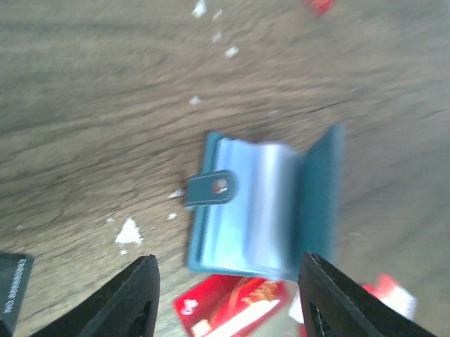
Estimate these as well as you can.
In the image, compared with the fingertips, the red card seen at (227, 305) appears lower.
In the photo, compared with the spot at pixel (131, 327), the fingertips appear higher.
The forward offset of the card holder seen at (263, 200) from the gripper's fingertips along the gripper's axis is 10.4 cm.
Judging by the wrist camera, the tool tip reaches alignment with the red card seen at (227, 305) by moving down.
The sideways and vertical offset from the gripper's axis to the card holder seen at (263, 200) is 2.5 cm right and 3.4 cm down.
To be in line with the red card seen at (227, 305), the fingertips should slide 0.1 cm left.
